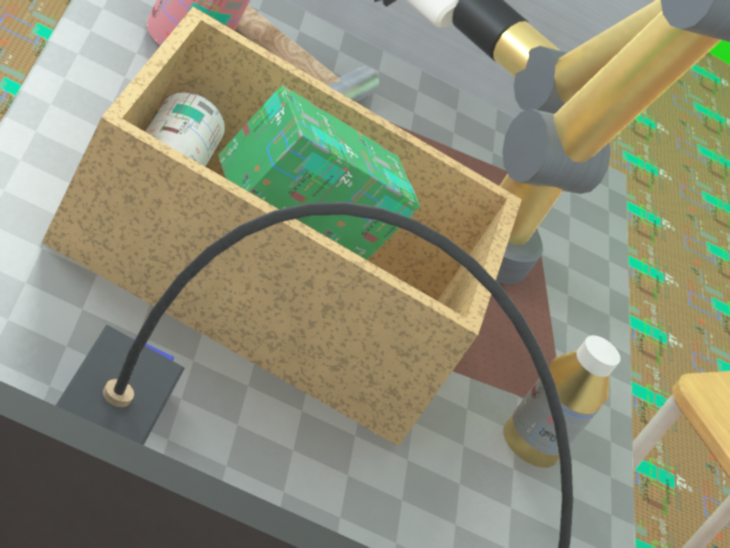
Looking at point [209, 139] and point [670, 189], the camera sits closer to point [209, 139].
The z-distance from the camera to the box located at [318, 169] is 1.20 m.
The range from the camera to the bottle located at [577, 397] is 1.26 m.
